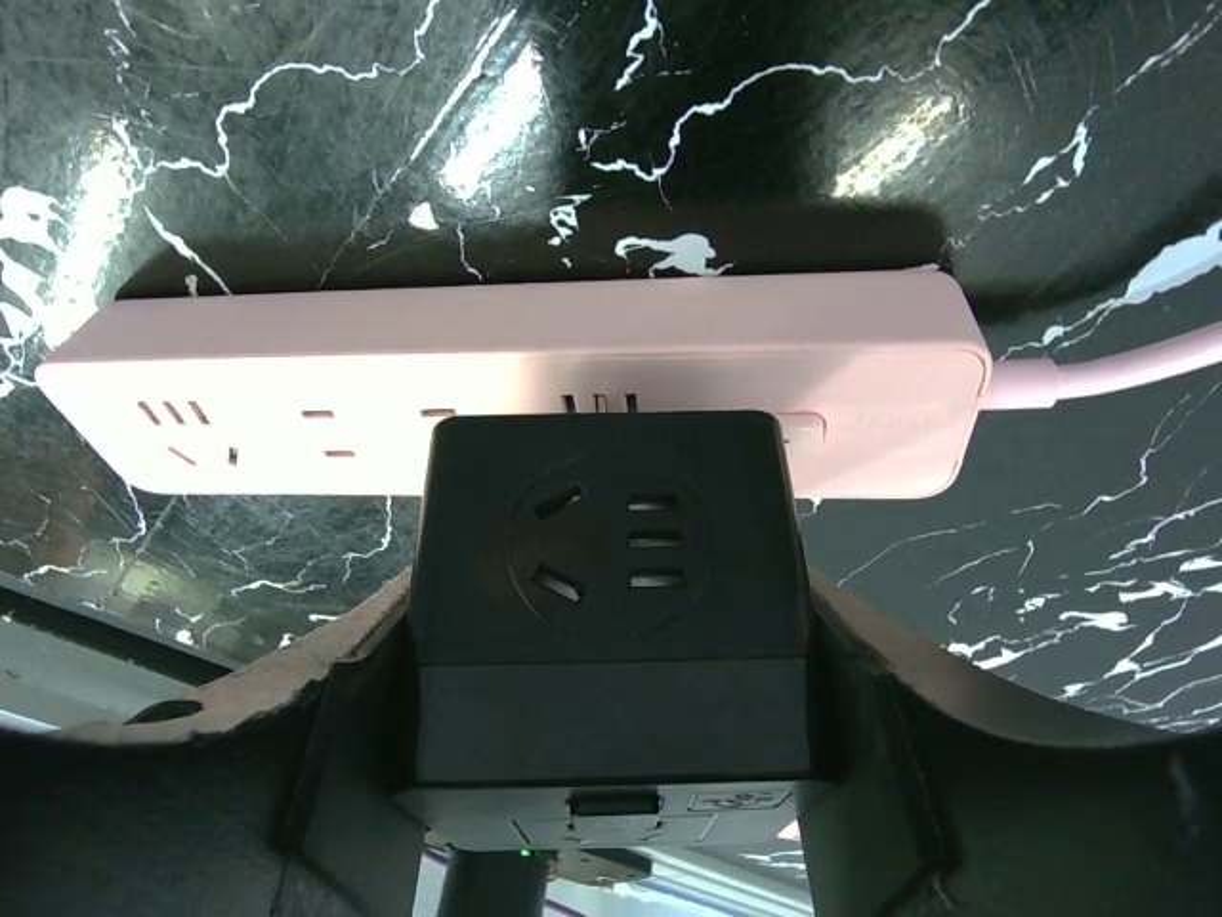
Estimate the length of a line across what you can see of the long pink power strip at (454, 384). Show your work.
True size ≈ 20.0 cm
Endpoints: (41, 384), (986, 384)
Apparent size = 986 - 41 = 945 px
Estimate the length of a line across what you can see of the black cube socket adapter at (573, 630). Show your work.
True size ≈ 5.4 cm
Endpoints: (413, 634), (808, 626)
Apparent size = √((808 - 413)² + (634 - 626)²) = 395 px
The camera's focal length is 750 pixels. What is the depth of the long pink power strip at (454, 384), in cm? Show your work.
Distance from the camera = focal length · true size / apparent size = 750 · 20.0 / 945 = 15.9 cm
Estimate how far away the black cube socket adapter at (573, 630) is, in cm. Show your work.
Distance from the camera = focal length · true size / apparent size = 750 · 5.4 / 395 = 10.3 cm
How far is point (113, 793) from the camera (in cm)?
4.8
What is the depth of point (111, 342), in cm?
16.4
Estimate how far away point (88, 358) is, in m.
0.162
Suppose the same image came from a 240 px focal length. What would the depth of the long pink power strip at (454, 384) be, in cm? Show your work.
Distance from the camera = focal length · true size / apparent size = 240 · 20.0 / 945 = 5.1 cm
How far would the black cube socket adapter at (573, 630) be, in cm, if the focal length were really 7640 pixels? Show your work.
Distance from the camera = focal length · true size / apparent size = 7640 · 5.4 / 395 = 104.4 cm
